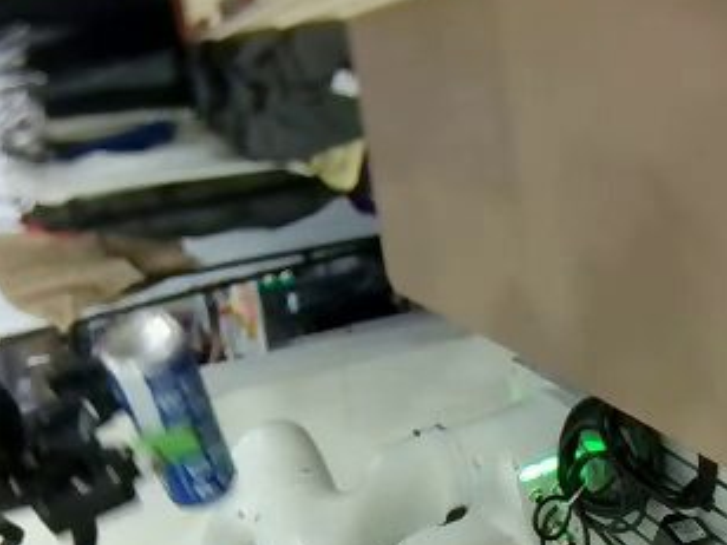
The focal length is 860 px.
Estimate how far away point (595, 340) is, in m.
0.638
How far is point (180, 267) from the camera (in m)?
1.876
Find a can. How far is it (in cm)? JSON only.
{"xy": [149, 362], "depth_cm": 49.4}
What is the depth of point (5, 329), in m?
2.074
